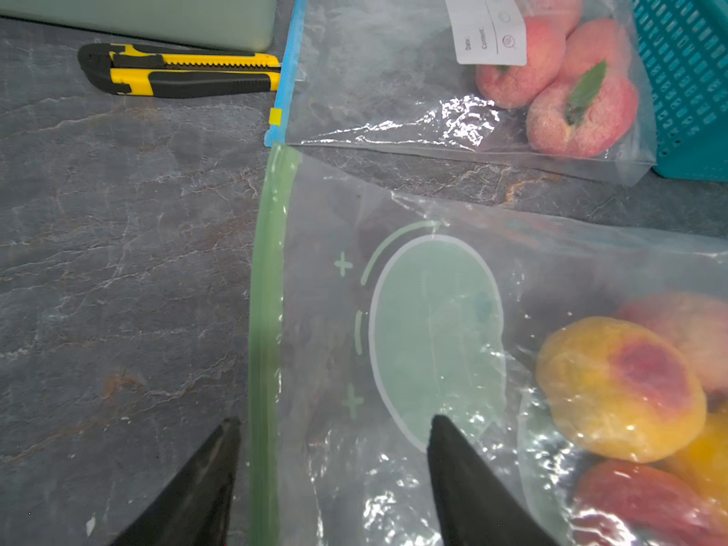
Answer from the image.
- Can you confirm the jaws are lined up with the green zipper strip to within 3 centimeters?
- no
